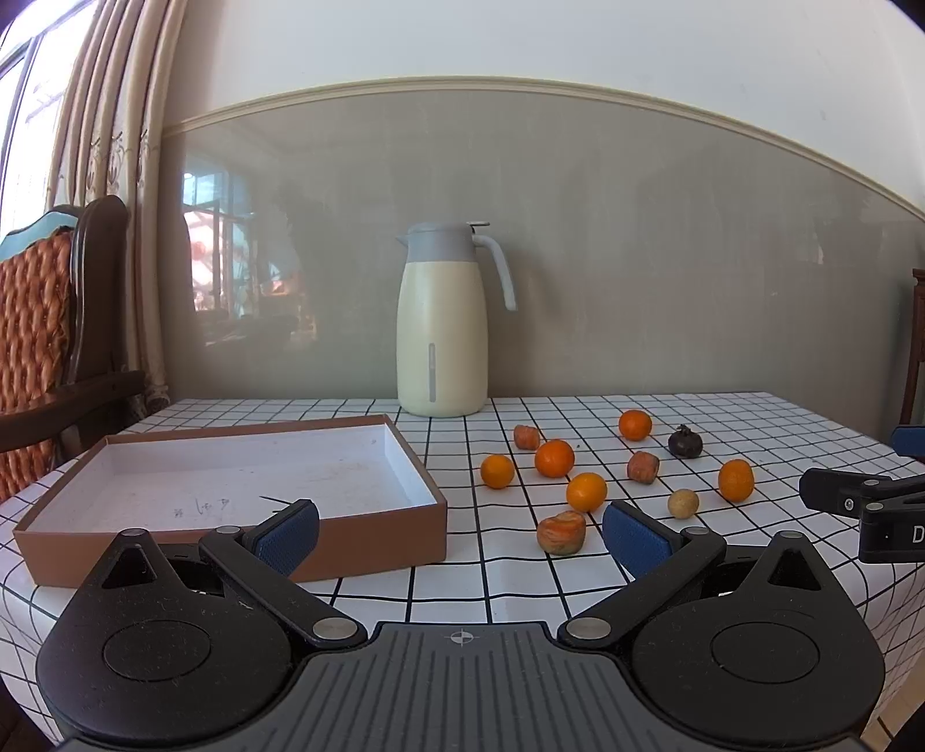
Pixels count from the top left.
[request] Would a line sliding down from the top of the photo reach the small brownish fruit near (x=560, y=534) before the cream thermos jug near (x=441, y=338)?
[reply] No
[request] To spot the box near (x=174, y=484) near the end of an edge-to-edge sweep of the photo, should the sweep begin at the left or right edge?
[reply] Right
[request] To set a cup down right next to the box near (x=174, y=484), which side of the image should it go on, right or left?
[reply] Left
